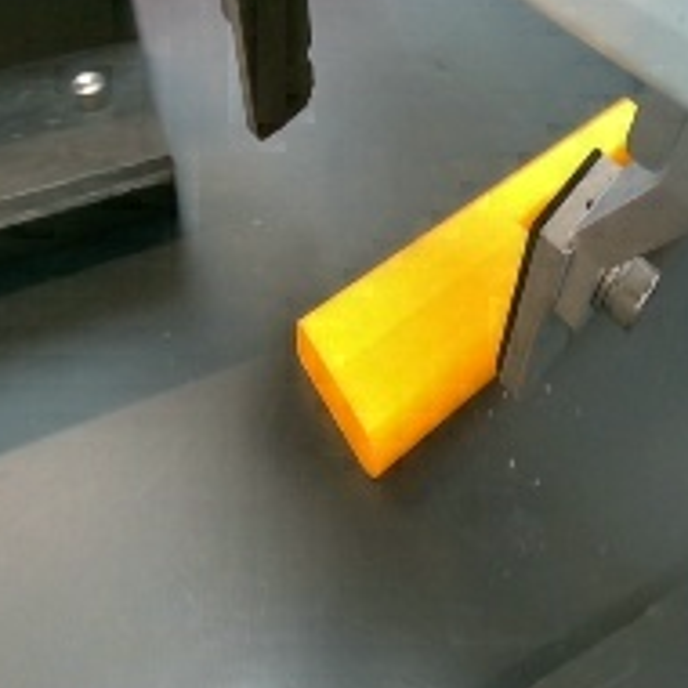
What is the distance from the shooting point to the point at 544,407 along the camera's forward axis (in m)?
0.17

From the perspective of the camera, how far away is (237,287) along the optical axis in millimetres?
183

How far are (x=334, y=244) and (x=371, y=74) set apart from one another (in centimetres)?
7.7

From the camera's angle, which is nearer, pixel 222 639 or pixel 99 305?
pixel 222 639

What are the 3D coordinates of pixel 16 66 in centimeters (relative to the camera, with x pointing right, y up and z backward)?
(-12.7, 8.1, -21.9)

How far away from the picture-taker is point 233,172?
0.21 m

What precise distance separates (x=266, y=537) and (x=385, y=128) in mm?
131

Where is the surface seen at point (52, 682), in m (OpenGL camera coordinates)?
(-0.066, -0.058, -0.131)

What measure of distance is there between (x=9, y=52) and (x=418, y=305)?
0.17 metres

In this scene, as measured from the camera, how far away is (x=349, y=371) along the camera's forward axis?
15.2cm

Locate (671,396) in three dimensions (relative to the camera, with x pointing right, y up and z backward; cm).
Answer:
(10.1, -1.2, -16.9)

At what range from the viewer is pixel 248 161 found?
210 mm

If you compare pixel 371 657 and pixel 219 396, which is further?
pixel 219 396

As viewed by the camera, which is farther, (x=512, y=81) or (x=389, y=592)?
(x=512, y=81)

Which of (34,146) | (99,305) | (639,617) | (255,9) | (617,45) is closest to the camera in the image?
(617,45)

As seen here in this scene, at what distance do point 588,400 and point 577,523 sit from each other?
3.1 cm

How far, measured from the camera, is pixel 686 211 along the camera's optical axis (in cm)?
8.8

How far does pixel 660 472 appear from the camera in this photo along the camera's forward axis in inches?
6.21

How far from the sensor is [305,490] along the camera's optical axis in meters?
0.15

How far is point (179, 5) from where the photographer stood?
0.840 ft

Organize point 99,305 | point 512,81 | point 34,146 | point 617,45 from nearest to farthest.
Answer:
1. point 617,45
2. point 99,305
3. point 34,146
4. point 512,81

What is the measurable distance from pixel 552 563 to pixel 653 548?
28mm

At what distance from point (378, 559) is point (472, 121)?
142mm
